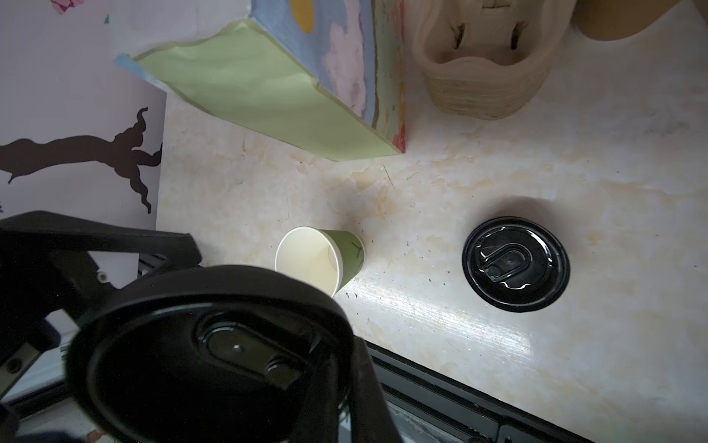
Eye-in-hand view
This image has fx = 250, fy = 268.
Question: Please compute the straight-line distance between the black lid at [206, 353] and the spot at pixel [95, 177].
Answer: ~719 millimetres

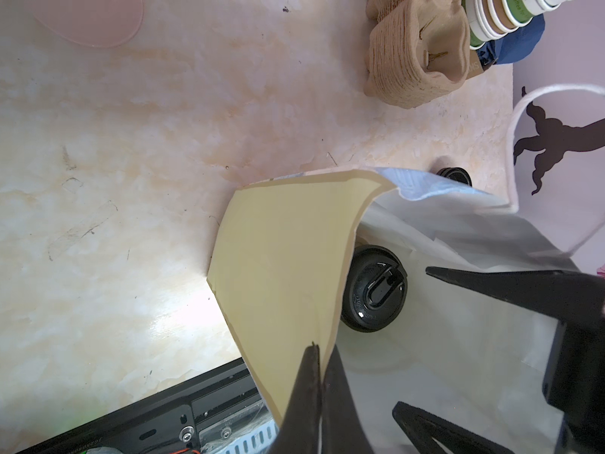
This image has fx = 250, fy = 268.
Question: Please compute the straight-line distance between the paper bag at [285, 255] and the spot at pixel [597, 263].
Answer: ~791 millimetres

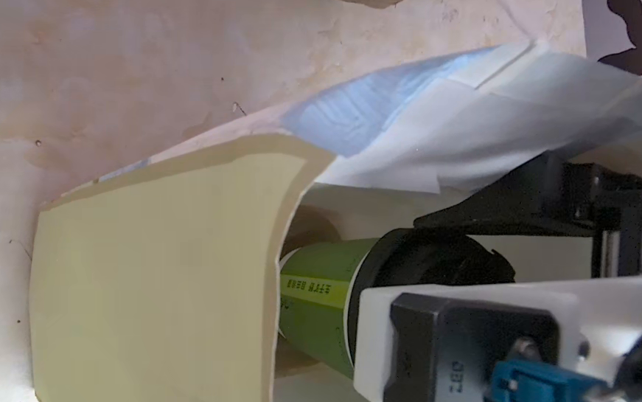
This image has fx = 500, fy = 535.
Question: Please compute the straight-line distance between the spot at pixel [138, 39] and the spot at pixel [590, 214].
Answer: ~280 millimetres

